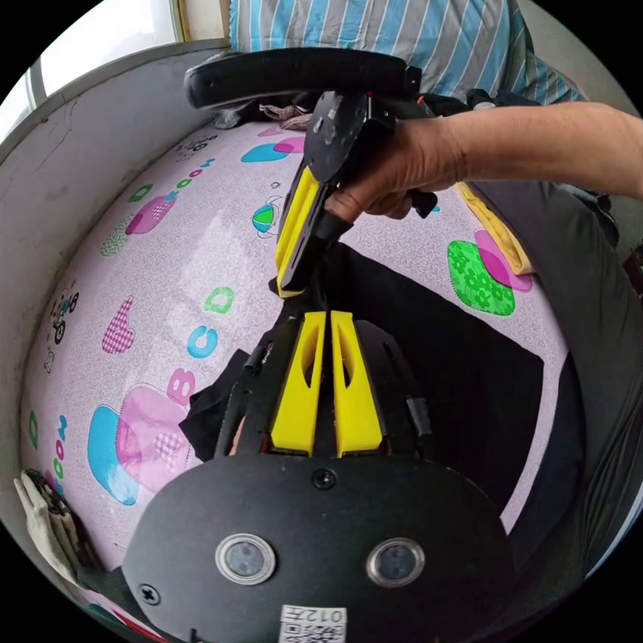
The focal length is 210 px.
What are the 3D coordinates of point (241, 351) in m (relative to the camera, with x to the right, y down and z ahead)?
(-0.089, 0.033, 0.227)

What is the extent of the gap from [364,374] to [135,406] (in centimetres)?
30.4

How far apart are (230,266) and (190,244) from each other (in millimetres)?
109

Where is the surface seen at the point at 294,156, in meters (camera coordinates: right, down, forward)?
(-0.063, -0.403, 0.426)

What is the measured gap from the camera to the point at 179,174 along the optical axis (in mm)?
429

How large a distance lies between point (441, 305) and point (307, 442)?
250mm

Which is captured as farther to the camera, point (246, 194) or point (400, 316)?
point (246, 194)

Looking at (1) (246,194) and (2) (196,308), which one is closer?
(2) (196,308)

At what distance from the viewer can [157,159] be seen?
512mm

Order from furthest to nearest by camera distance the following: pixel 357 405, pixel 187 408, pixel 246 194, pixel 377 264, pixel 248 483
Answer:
1. pixel 246 194
2. pixel 377 264
3. pixel 187 408
4. pixel 357 405
5. pixel 248 483

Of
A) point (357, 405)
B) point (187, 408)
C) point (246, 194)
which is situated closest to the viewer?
point (357, 405)

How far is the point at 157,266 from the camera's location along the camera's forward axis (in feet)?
0.97

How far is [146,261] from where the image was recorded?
0.30m

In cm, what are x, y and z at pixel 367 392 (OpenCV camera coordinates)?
(1.7, 2.7, 7.7)

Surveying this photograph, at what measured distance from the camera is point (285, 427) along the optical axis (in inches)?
2.59

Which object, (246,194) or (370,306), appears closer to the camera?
(370,306)

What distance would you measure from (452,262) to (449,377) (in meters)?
0.18

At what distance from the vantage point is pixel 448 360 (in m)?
0.22

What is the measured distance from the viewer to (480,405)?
0.20m

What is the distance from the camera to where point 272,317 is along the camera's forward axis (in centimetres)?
25.6

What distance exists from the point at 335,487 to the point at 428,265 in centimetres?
31.2

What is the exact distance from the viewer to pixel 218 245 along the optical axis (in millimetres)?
307

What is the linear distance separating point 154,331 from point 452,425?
39.6cm
